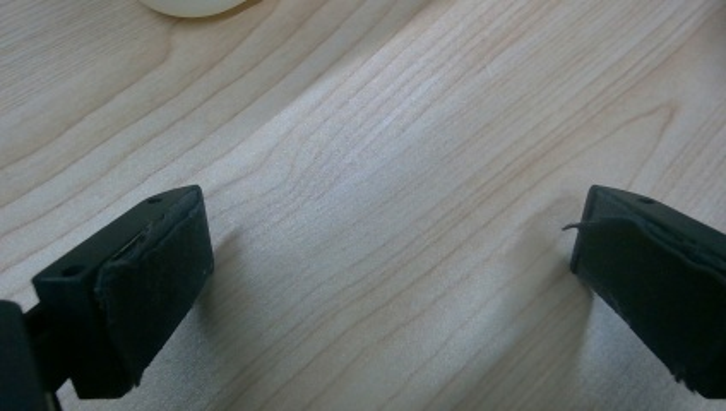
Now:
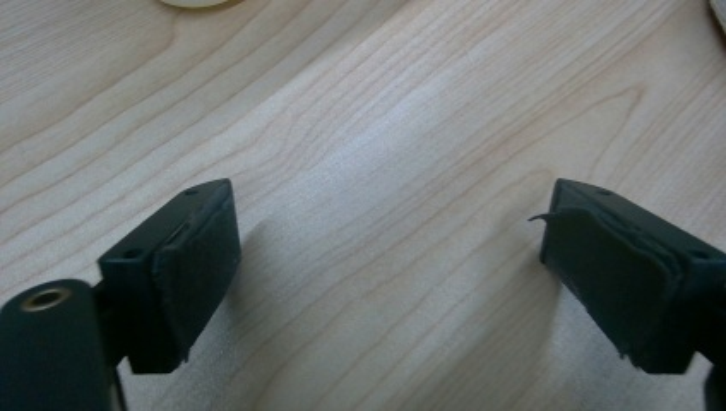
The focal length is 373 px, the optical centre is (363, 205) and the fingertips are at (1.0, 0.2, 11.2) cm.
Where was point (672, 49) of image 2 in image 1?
[704, 62]
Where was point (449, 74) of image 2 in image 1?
[467, 91]
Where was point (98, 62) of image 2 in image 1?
[89, 78]
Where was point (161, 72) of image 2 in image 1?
[157, 89]
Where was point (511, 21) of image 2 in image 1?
[531, 32]
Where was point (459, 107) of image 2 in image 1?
[479, 127]
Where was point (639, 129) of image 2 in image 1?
[672, 152]
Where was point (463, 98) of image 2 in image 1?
[482, 118]
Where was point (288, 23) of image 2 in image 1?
[293, 34]
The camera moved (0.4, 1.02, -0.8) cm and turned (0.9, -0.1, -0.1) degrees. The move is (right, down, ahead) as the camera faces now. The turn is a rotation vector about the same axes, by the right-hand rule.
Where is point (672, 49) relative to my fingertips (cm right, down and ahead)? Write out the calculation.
Match in image 1: (704, 62)
Lens distortion: small
With the camera's turn undone = (704, 62) rotated by (-0.9, 0.1, 0.1) degrees = (703, 69)
Disparity in x = 703 - 672 = 31 px
Pixels from centre = 703 - 363 = 340 px
Depth = (focal length * move right - pixels from centre * move ahead) / disparity = (373 * 0.4 - 340 * (-0.8)) / 31 = (149.2 - (-272)) / 31 = 421.2 / 31 = 13.6 cm
Right of the camera ≈ 11.4 cm
Down from the camera ≈ -5.8 cm
Offset = (right, down, depth) - fingertips = (11.4, -5.8, 13.6) - (1.0, 0.2, 11.2) = (10.4, -6.0, 2.4) cm
Between the fingers? no
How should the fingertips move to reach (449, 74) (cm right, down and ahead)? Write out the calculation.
Match in image 1: (467, 91)
Lens distortion: small
With the camera's turn undone = (467, 91) rotated by (-0.9, 0.1, 0.1) degrees = (467, 98)
Disparity in y = 98 - 74 = 24 px
Pixels from centre = 98 - 205 = -107 px
Depth = (focal length * move down - pixels from centre * move ahead) / disparity = (373 * 1.02 - (-107) * (-0.8)) / 24 = (380.46 - 85.6) / 24 = 294.86 / 24 = 12.3 cm
Right of the camera = (x - centre x) * depth / focal length = (449 - 363) * 12.3 / 373 = 2.8 cm
Down from the camera = (y - centre y) * depth / focal length = (74 - 205) * 12.3 / 373 = -4.3 cm
Offset = (right, down, depth) - fingertips = (2.8, -4.3, 12.3) - (1.0, 0.2, 11.2) = (1.8, -4.5, 1.1) cm
Between the fingers? no
